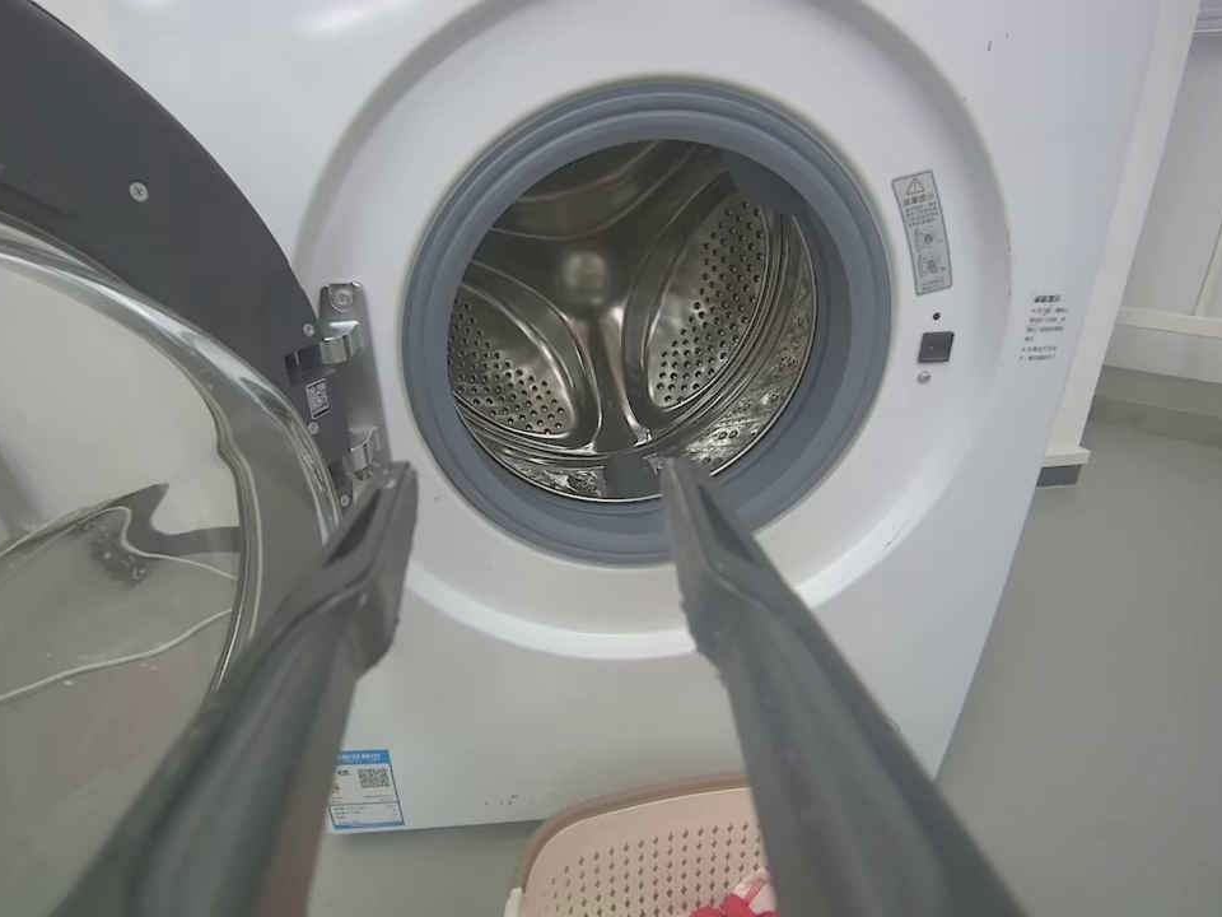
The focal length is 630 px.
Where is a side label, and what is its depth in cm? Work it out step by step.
Pixel: (915, 186)
Edge pixels: (912, 175), (938, 291)
Apparent size = √((938 - 912)² + (291 - 175)²) = 119 px
Real size ≈ 8.2 cm
Depth = focal length × real size / apparent size = 630 × 8.2 / 119 = 43.4 cm
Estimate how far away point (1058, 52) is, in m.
0.359
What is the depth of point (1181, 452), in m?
1.295
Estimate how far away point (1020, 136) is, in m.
0.376
